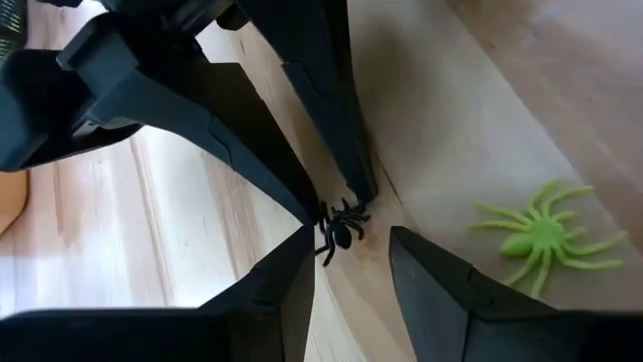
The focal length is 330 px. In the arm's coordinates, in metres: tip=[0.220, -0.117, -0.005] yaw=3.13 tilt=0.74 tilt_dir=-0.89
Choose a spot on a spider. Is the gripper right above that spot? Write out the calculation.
Spider: at (349, 217)
Spot straight below the gripper: (362, 241)
Error right in the image ~ -0.003 m
Error up in the image ~ 0.008 m
Image right, in the arm's axes = (cos(yaw), sin(yaw)) = (cos(3.13), sin(3.13)) = (-1.000, 0.012)
Image up, in the arm's axes = (-sin(yaw), cos(yaw)) = (-0.012, -1.000)
Move = error right * image right + error up * image up = -0.003 * (-1.000, 0.012) + 0.008 * (-0.012, -1.000) = (0.003, -0.008) m
New position = tip + move = (0.220, -0.117) + (0.003, -0.008) = (0.223, -0.125) m
Length of the move = sqrt(0.003**2 + (-0.008)**2) = 0.009 m
Lined up (within 0.02 m)? 0.009 < 0.02, so yes
